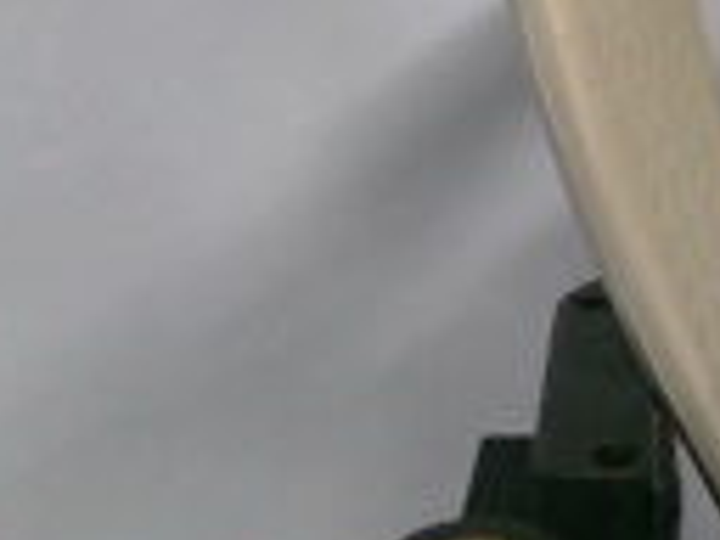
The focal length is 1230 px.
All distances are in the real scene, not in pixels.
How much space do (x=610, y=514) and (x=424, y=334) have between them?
0.209ft

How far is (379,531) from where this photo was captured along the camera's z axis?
12.2 centimetres

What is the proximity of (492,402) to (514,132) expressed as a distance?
37mm

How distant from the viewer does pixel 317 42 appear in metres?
0.152

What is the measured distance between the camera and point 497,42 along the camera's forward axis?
0.157 meters

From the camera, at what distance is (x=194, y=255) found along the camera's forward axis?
0.443 feet

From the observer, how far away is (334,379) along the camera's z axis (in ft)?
0.425

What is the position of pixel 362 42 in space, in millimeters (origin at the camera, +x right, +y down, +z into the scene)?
(1, -28, 153)

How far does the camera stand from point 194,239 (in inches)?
5.36

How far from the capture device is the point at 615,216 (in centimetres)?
7.8

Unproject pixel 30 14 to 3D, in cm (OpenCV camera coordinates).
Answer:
(-3.6, -2.9, 14.9)

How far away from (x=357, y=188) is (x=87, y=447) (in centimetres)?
4.1

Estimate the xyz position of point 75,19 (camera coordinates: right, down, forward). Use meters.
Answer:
(-0.031, -0.028, 0.149)

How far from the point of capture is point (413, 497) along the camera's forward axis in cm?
12.3

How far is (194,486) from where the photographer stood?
0.122 m
